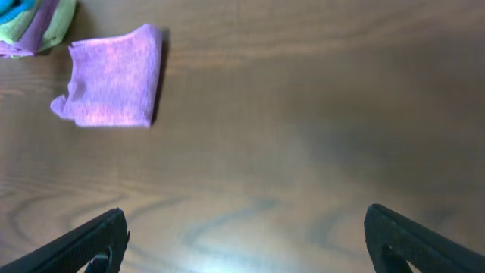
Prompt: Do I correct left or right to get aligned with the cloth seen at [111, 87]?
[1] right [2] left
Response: 2

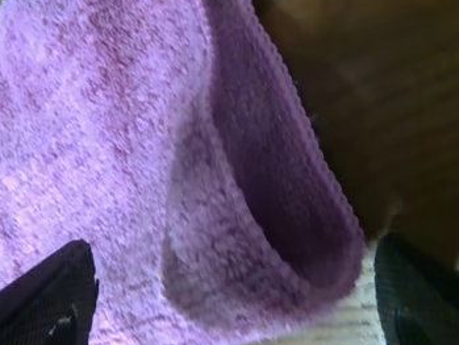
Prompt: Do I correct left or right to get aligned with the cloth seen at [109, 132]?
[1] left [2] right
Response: 1

